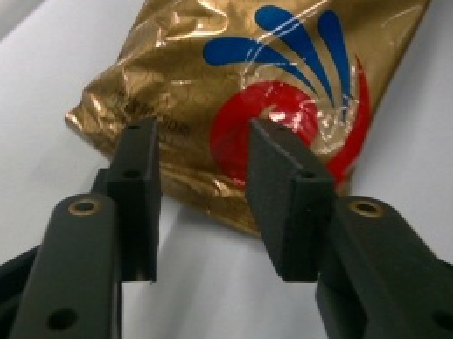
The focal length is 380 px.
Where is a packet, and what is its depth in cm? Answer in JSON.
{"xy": [271, 32], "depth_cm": 11.3}
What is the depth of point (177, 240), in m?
0.13
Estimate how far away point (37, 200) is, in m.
0.14
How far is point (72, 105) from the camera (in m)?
0.16
